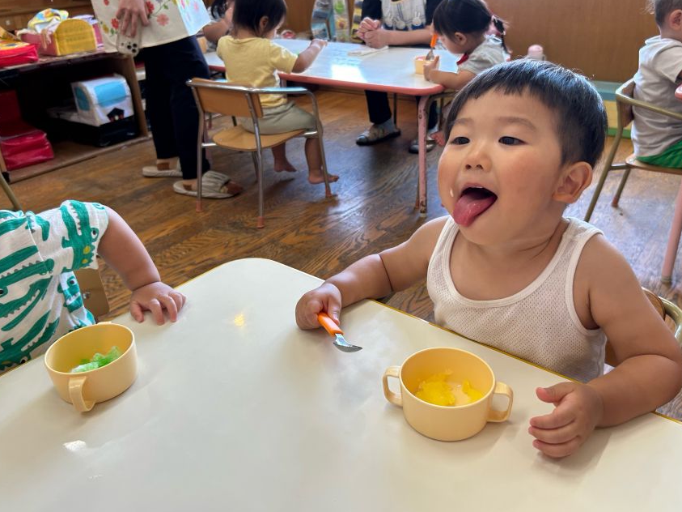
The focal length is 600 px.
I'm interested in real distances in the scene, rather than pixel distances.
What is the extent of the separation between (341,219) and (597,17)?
2.47 meters

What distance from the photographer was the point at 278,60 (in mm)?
2905

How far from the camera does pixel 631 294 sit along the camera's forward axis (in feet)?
2.69

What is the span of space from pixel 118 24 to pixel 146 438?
279cm

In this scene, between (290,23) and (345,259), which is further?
(290,23)

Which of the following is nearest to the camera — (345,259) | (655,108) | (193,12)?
(655,108)

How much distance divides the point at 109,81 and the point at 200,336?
140 inches

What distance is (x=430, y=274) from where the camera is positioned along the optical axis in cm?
101

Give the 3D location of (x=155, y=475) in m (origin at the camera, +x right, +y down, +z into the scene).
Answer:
(-0.19, 0.23, 0.63)

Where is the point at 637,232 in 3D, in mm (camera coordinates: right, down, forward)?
(1341, -105, 2668)

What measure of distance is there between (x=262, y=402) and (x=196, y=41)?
112 inches

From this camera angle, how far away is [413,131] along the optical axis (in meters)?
4.23

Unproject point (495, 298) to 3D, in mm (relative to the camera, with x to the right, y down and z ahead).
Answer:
(244, 67, 935)

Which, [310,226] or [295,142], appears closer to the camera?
[310,226]

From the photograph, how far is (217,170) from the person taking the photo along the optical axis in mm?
3711

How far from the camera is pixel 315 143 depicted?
325 cm

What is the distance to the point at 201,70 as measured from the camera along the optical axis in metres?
3.16

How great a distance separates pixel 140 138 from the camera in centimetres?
422

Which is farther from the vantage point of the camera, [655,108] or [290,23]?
[290,23]

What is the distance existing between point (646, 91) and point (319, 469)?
2.24 meters

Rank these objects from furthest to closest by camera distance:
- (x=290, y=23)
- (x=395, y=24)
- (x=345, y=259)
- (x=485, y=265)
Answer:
(x=290, y=23)
(x=395, y=24)
(x=345, y=259)
(x=485, y=265)

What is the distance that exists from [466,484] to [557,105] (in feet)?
1.70

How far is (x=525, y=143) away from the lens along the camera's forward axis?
80 centimetres
